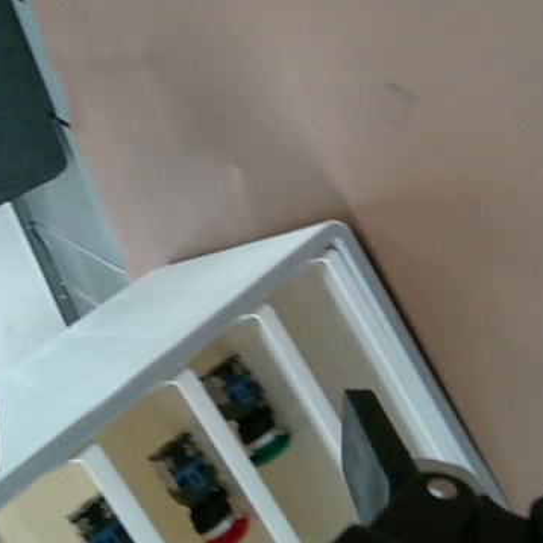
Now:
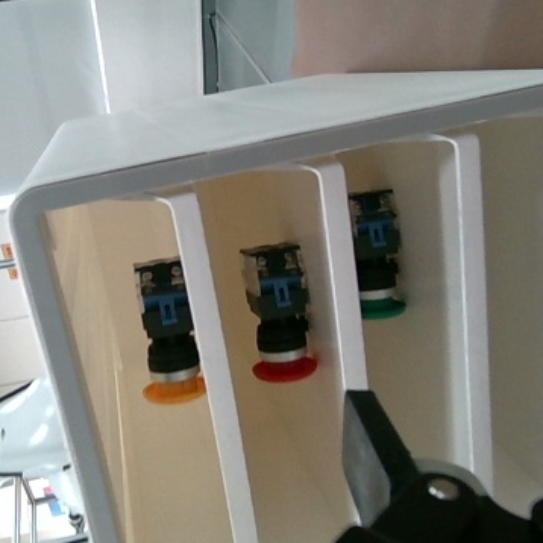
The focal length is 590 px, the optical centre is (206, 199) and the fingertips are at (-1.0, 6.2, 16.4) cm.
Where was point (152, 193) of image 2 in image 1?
[64, 459]
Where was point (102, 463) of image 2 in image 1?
out of view
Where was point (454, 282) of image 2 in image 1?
[307, 407]
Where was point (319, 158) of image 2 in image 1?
[173, 371]
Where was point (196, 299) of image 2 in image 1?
[129, 521]
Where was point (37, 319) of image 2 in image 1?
out of view
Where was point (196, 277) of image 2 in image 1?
[122, 503]
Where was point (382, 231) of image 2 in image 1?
[246, 388]
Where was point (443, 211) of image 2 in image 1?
[276, 360]
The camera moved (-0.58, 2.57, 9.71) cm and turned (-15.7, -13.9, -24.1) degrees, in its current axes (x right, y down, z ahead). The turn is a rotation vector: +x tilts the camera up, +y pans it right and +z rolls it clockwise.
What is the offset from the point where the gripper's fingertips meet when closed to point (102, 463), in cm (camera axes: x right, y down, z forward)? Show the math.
Same point in image 1: out of view, so can't triangulate
Estimated depth ≈ 26.7 cm
Right of the camera ≈ -4.7 cm
Down from the camera ≈ 12.1 cm
Offset = (right, down, depth) − fingertips = (-4.7, 12.1, 26.7) − (-1.0, 6.2, 16.4) = (-3.7, 5.9, 10.3) cm
Between the fingers? no
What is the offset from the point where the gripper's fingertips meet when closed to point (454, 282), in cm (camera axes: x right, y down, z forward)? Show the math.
Same point in image 1: (307, 407)
Lens distortion: small
Without the rotation = (307, 407) rotated by (15.7, 13.9, 24.1) degrees = (386, 300)
Shift in x = 386 − 454 = -68 px
Pixels from centre = 386 − 206 = 180 px
Depth = (focal length × move right − pixels from centre × move ahead) ÷ shift = (590 × (-0.58) − 180 × 9.71) ÷ (-68) = (-342.2 − 1747.8) ÷ (-68) = -2090 ÷ (-68) = 30.7 cm
Right of the camera = (x − centre x) × depth ÷ focal length = (454 − 206) × 30.7 ÷ 590 = 12.9 cm
Down from the camera = (y − centre y) × depth ÷ focal length = (282 − 199) × 30.7 ÷ 590 = 4.3 cm
Offset = (right, down, depth) − fingertips = (12.9, 4.3, 30.7) − (-1.0, 6.2, 16.4) = (13.9, -1.9, 14.3) cm
Between the fingers? no
